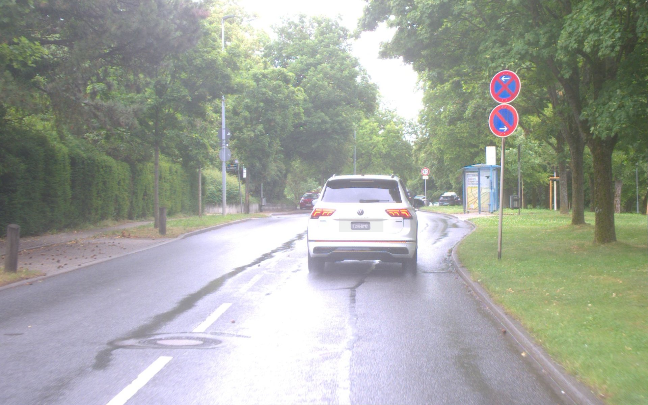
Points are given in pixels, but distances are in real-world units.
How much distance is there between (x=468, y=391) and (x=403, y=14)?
1595 cm

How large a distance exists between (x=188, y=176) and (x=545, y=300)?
38.6 m

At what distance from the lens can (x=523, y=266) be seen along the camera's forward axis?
18.4 meters

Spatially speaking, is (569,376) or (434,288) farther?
(434,288)

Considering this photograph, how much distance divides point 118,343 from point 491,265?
30.6ft

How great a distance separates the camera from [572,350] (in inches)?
375

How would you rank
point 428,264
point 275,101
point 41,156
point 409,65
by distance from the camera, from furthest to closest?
point 275,101 > point 41,156 > point 409,65 > point 428,264

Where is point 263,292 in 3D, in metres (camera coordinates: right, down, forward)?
(-0.79, 1.26, 15.58)

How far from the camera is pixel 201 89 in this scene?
35222 millimetres

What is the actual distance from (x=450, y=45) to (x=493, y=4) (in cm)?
182

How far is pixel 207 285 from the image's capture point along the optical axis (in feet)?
55.0

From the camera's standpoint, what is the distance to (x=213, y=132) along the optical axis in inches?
1726

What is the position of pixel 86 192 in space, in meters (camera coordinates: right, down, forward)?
(-6.83, -0.16, 33.54)

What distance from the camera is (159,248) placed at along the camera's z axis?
25.6m

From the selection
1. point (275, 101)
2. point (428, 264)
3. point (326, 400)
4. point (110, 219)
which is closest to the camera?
point (326, 400)

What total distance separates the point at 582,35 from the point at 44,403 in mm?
14627

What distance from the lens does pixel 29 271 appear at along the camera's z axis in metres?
17.8

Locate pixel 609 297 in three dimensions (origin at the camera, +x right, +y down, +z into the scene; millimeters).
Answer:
(3397, 1165, 13643)

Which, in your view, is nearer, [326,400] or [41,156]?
[326,400]

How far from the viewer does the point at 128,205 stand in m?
39.9

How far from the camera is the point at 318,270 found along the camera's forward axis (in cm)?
1808

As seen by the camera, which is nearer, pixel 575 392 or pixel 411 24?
pixel 575 392

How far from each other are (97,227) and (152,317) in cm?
2125
